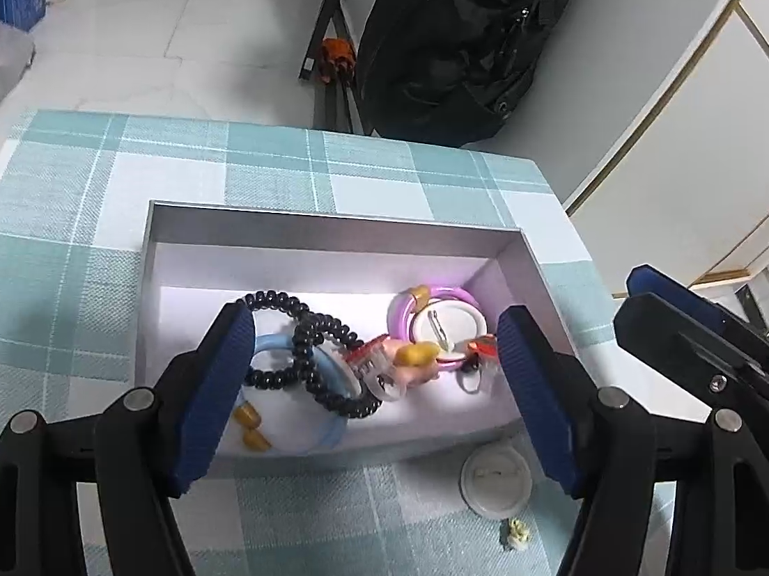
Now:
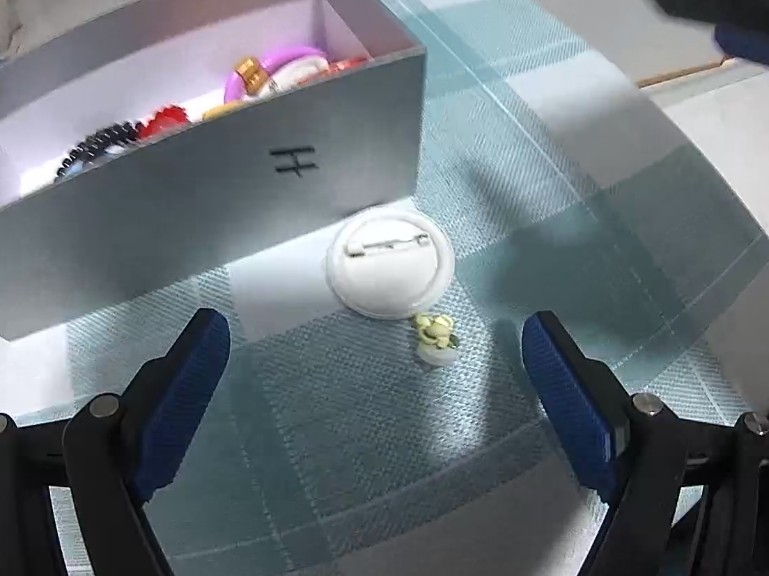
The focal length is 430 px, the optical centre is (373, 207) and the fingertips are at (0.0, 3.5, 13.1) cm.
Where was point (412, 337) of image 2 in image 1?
[503, 531]
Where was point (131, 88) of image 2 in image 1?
[315, 269]
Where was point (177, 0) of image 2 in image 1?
[383, 228]
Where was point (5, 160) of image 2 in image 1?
[160, 265]
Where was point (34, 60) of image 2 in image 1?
[232, 217]
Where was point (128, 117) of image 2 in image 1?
[298, 290]
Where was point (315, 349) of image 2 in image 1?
[446, 532]
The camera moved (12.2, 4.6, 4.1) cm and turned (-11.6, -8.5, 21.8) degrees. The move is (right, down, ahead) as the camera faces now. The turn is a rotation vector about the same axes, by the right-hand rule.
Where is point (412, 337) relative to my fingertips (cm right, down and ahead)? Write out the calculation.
Match in image 1: (503, 531)
Lens distortion: too large to triangulate
Depth ≈ 12.8 cm
Right of the camera = (x − centre x) × depth / focal length = (412 − 373) × 12.8 / 430 = 1.2 cm
Down from the camera = (y − centre y) × depth / focal length = (337 − 207) × 12.8 / 430 = 3.9 cm
From the fingertips = (right, down, depth) − fingertips = (1.2, 3.9, 12.8) − (0.0, 3.5, 13.1) = (1.2, 0.4, -0.3) cm
Between the fingers? yes
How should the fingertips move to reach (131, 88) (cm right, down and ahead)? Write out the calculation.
Match in image 1: (315, 269)
Lens distortion: too large to triangulate
Depth ≈ 17.0 cm
Right of the camera ≈ -11.2 cm
Down from the camera ≈ -5.5 cm
From the fingertips = (right, down, depth) − fingertips = (-11.2, -5.5, 17.0) − (0.0, 3.5, 13.1) = (-11.2, -9.0, 3.9) cm
Between the fingers? no
